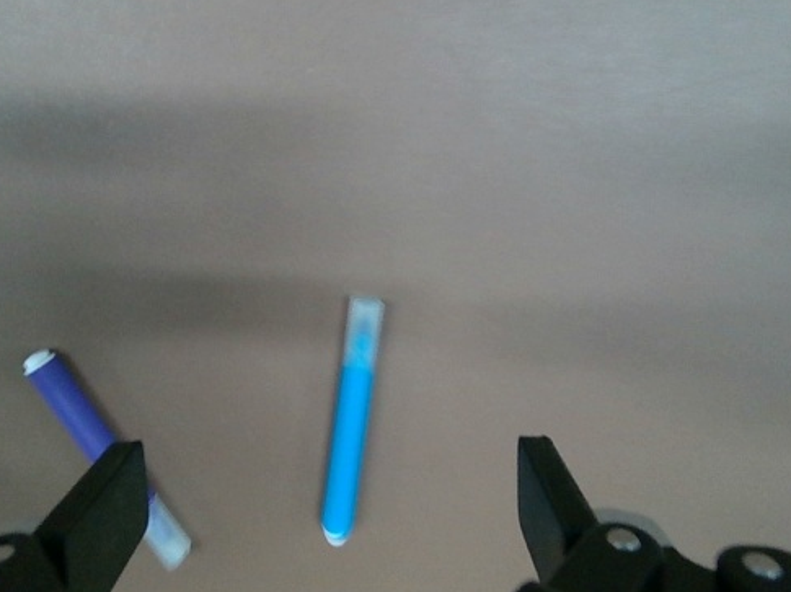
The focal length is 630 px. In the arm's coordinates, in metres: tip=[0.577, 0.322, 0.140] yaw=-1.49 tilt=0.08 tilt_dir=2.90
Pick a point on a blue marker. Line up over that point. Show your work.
Blue marker: pixel (364, 310)
Where the gripper would land: (356, 283)
Offset right in the image ≈ 0.004 m
Offset up in the image ≈ -0.013 m
Image right, in the arm's axes = (cos(yaw), sin(yaw)) = (cos(-1.49), sin(-1.49)) = (0.081, -0.997)
Image up, in the arm's axes = (-sin(yaw), cos(yaw)) = (0.997, 0.081)
Move = offset right × image right + offset up × image up = 0.004 × (0.081, -0.997) + (-0.013) × (0.997, 0.081) = (-0.013, -0.005) m
New position = tip + move = (0.577, 0.322) + (-0.013, -0.005) = (0.564, 0.317) m
Length of the move = √((-0.013)² + (-0.005)²) = 0.014 m
Already lined up (within 0.02 m)? 0.014 < 0.02, so yes
